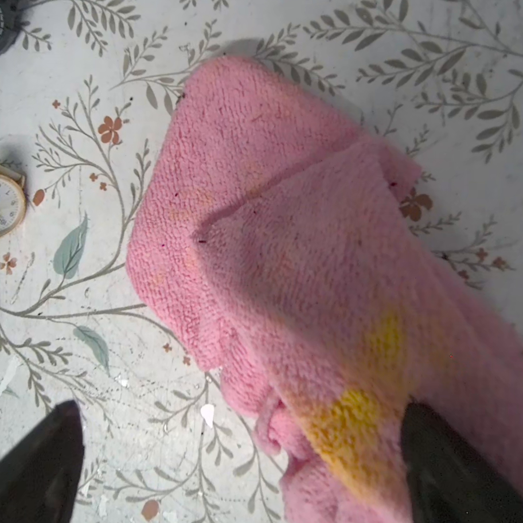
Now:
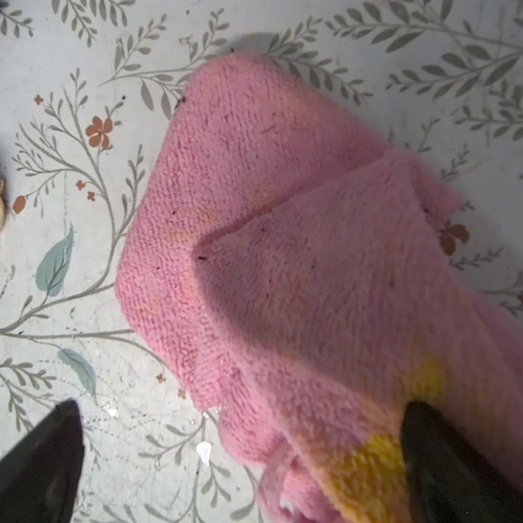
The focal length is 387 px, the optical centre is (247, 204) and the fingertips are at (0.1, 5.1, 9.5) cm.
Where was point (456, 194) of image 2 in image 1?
[419, 168]
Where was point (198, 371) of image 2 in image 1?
[201, 334]
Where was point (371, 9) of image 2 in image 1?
[341, 15]
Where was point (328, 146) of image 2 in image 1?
[308, 131]
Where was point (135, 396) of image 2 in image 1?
[144, 366]
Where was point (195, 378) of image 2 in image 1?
[199, 341]
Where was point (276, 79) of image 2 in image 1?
[262, 76]
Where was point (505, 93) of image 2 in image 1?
[455, 80]
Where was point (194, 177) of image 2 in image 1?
[193, 162]
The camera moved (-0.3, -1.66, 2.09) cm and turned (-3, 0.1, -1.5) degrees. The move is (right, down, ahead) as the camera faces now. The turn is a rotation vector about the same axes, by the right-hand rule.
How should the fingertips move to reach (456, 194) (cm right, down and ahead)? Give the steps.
Same point in image 1: (419, 168)
Lens distortion: small
Without the rotation = (419, 168) rotated by (3, -0.1, 1.5) degrees = (420, 152)
Parallax in y = 152 - 194 = -42 px
Pixels from centre = 152 - 204 = -52 px
Depth = (focal length × move down - pixels from centre × move ahead) / parallax = (387 × (-1.66) - (-52) × 2.09) / (-42) = (-642.42 - (-108.68)) / (-42) = -533.74 / (-42) = 12.7 cm
Right of the camera = (x - centre x) × depth / focal length = (456 - 247) × 12.7 / 387 = 6.9 cm
Down from the camera = (y - centre y) × depth / focal length = (194 - 204) × 12.7 / 387 = -0.3 cm
From the fingertips = (right, down, depth) - fingertips = (6.9, -0.3, 12.7) - (0.1, 5.1, 9.5) = (6.8, -5.4, 3.2) cm
Between the fingers? no
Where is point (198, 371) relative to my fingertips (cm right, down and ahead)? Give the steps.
Same point in image 1: (201, 334)
Lens distortion: small
Without the rotation = (201, 334) rotated by (3, -0.1, 1.5) degrees = (198, 311)
Parallax in y = 311 - 371 = -60 px
Pixels from centre = 311 - 204 = 107 px
Depth = (focal length × move down - pixels from centre × move ahead) / parallax = (387 × (-1.66) - 107 × 2.09) / (-60) = (-642.42 - 223.63) / (-60) = -866.05 / (-60) = 14.4 cm
Right of the camera ≈ -1.8 cm
Down from the camera ≈ 5.8 cm
From the fingertips = (right, down, depth) - fingertips = (-1.8, 5.8, 14.4) - (0.1, 5.1, 9.5) = (-1.9, 0.7, 4.9) cm
Between the fingers? no
